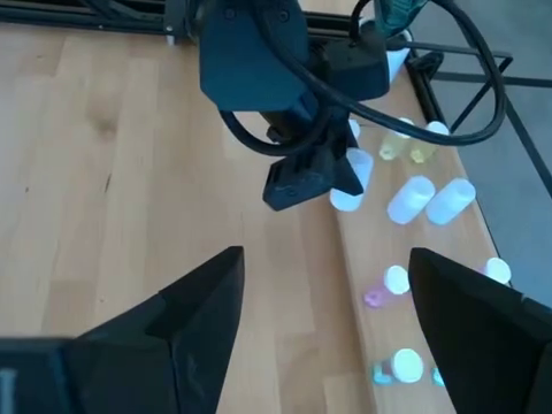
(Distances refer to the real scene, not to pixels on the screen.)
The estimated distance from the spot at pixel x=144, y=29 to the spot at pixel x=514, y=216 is 165.6 cm.
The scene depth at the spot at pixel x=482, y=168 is 172.8 cm.
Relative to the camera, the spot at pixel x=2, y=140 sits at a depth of 48.3 cm.
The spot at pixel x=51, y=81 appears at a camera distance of 54.2 cm.
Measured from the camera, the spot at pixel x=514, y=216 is 161.0 cm away.
